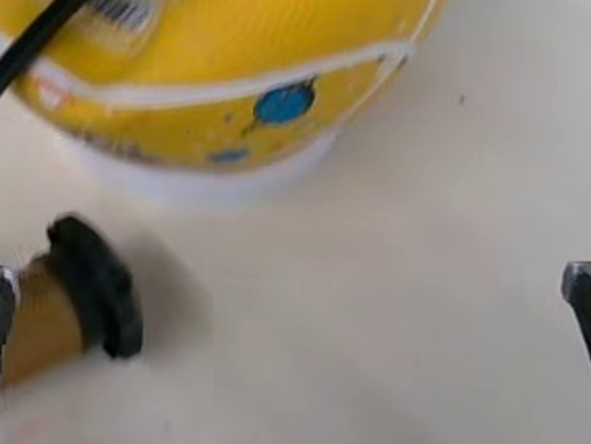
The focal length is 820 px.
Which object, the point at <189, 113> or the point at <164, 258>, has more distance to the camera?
The point at <164, 258>
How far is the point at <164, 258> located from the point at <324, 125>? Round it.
Approx. 3 inches
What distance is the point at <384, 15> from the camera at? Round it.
Approx. 9 inches
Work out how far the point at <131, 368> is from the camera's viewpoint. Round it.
Approx. 10 inches
